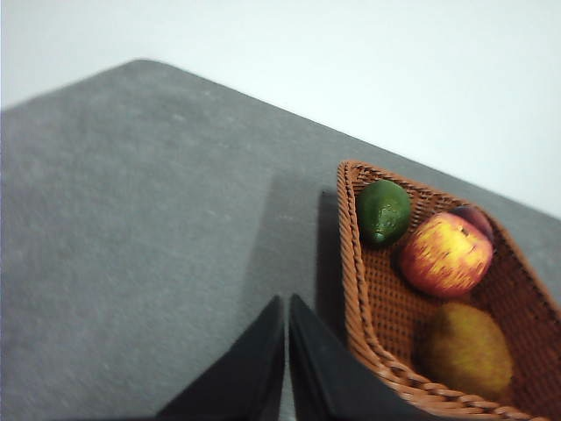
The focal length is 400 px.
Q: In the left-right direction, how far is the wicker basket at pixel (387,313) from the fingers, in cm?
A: 8.0 centimeters to the right
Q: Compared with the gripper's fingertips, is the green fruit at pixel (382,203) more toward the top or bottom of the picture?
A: top
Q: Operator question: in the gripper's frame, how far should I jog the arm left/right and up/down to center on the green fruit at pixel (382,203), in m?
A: 0.090 meters to the right, 0.056 meters down
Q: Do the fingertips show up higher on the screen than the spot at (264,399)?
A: yes
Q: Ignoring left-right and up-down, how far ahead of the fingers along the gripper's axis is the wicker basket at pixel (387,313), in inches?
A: about 6.7 inches
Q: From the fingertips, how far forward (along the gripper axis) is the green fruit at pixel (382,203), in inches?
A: about 10.1 inches
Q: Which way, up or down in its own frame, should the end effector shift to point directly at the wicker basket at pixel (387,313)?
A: down
